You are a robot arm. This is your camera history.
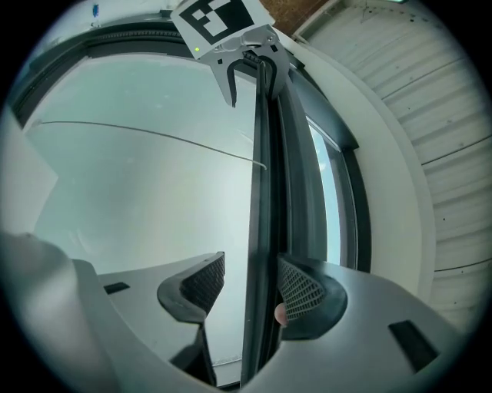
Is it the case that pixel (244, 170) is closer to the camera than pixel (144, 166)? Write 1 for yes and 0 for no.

0

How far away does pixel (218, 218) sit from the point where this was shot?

6.9 inches

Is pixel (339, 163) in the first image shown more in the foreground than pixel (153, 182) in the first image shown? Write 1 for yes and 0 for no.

0

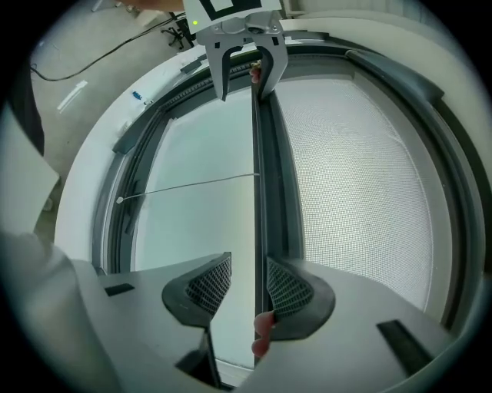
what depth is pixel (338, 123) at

7.5 inches

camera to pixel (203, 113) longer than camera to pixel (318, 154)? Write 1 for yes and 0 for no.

1

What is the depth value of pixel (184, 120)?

15.0 inches

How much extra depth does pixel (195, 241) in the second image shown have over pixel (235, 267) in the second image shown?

1.4 inches

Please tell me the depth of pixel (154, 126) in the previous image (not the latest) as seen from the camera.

5.9 inches

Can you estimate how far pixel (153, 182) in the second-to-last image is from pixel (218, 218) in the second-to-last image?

4.4 inches

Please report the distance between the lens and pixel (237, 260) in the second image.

6.9 inches

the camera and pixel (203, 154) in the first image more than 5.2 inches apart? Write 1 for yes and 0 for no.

1

